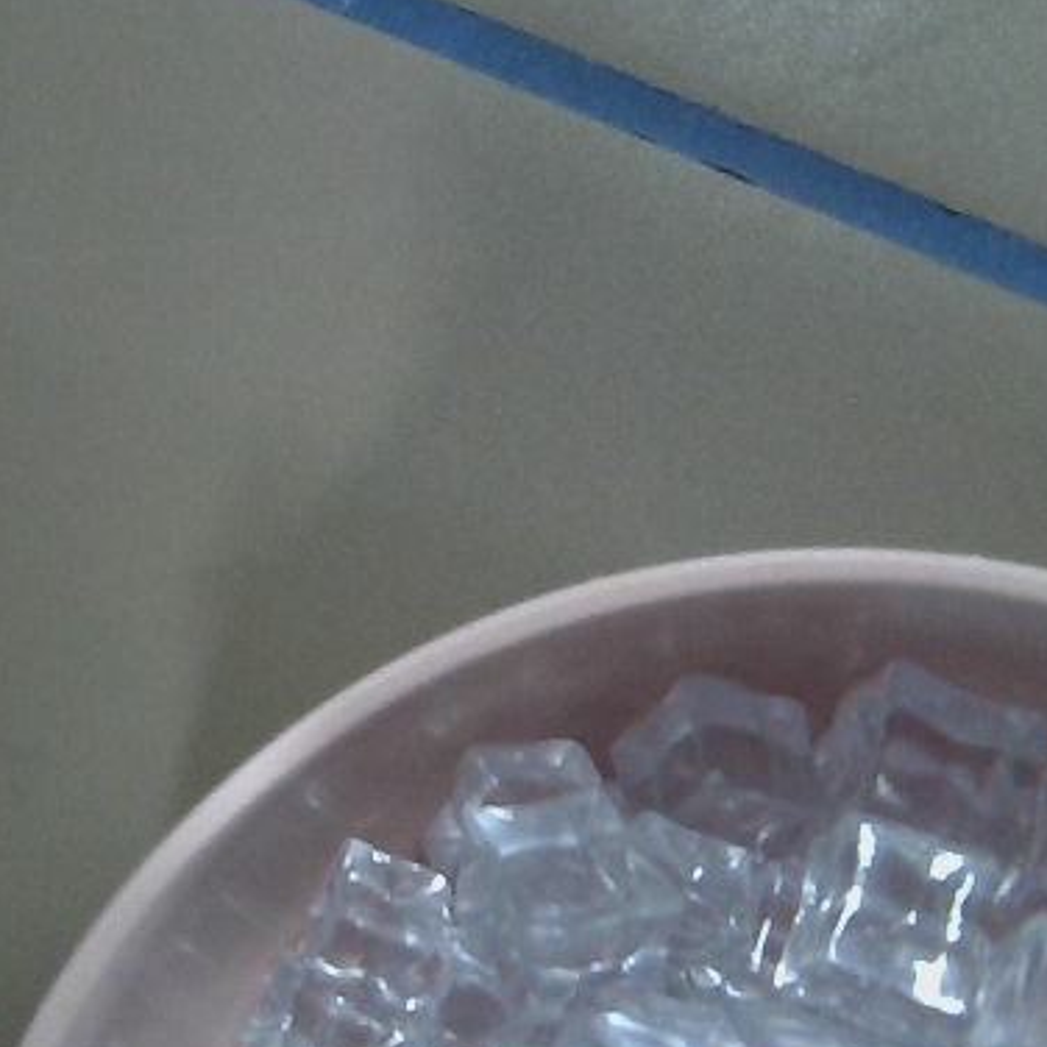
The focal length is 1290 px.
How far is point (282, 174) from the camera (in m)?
0.243
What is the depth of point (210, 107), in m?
0.244
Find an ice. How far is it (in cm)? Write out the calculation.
Position in the image: (719, 758)
Edges: (635, 726), (826, 795)
Size in pixels = sqrt((826 - 635)**2 + (795 - 726)**2) = 203 px
Actual size ~ 2.9 cm
Distance = focal length * actual size / size in pixels = 1290 * 2.9 / 203 = 18.4 cm
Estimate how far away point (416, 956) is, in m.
0.189
